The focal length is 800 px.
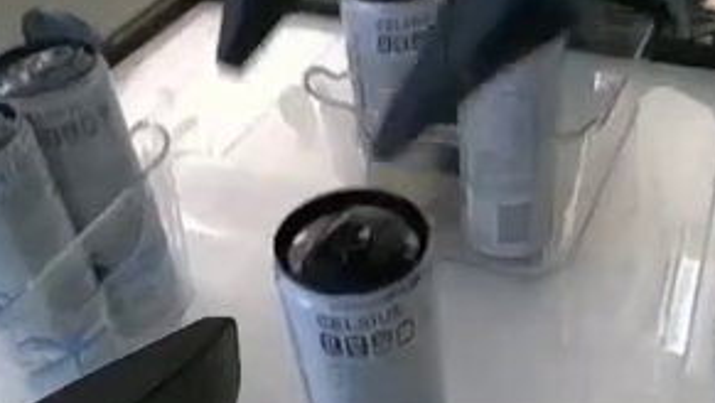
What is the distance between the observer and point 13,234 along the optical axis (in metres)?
0.358

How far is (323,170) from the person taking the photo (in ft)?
1.894

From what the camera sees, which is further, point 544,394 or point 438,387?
point 544,394

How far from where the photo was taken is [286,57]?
715 millimetres

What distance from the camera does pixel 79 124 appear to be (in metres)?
0.387

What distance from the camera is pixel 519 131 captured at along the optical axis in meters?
0.415

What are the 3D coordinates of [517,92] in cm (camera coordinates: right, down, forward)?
(8.2, -5.5, 40.2)

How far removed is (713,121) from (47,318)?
1.511 ft

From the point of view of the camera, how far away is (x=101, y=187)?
15.97 inches

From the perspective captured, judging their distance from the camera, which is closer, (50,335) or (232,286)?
(50,335)

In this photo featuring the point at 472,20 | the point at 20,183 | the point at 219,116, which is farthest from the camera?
the point at 219,116

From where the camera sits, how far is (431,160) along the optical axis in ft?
1.529

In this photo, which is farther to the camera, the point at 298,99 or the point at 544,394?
the point at 298,99

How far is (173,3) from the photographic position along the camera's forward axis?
31.55 inches

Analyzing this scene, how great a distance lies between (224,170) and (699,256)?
13.05 inches

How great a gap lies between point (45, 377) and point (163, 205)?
104 millimetres

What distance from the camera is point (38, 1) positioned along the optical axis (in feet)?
10.453

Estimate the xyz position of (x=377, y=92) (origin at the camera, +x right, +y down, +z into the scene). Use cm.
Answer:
(1.2, -6.1, 44.8)

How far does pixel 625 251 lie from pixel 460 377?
0.454 feet

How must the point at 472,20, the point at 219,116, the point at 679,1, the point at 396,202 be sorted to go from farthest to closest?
the point at 219,116, the point at 396,202, the point at 472,20, the point at 679,1

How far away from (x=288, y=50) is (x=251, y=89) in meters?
0.069

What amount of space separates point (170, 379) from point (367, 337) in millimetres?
186

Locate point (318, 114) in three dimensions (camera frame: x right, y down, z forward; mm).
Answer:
(-30, -69, 637)
